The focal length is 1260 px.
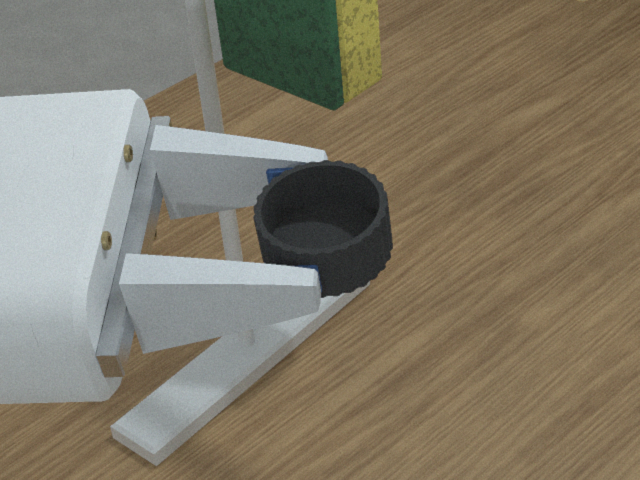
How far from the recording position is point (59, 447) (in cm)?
60.3

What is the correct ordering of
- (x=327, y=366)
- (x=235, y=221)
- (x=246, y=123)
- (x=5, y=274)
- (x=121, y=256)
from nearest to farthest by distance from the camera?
(x=5, y=274)
(x=121, y=256)
(x=235, y=221)
(x=327, y=366)
(x=246, y=123)

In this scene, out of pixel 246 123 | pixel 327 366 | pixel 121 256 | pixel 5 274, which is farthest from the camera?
pixel 246 123

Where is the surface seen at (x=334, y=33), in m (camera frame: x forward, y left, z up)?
(0.474, -0.005, 0.078)

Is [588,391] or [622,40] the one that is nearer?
[588,391]

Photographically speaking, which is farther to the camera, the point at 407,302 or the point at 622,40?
the point at 622,40

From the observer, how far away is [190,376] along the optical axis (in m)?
0.617

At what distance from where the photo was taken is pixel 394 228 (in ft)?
2.355

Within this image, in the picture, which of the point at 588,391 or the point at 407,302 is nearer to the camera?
the point at 588,391

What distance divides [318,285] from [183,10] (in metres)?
2.139

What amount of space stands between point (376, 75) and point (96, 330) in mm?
222

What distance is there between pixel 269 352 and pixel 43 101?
28.6 cm

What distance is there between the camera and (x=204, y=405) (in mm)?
601

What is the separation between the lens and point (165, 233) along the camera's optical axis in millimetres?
731

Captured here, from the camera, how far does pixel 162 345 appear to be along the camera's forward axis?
13.19 inches

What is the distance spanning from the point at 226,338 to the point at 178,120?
233 millimetres

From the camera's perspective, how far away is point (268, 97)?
2.759 feet

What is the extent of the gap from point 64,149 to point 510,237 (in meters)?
0.399

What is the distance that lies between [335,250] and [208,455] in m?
0.290

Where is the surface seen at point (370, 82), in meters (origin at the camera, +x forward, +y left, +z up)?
(0.503, -0.020, 0.063)

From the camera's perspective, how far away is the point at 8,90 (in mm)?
2213

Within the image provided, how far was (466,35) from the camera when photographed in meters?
0.886

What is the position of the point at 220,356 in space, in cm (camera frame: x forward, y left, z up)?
(62.7, 5.0, -5.8)
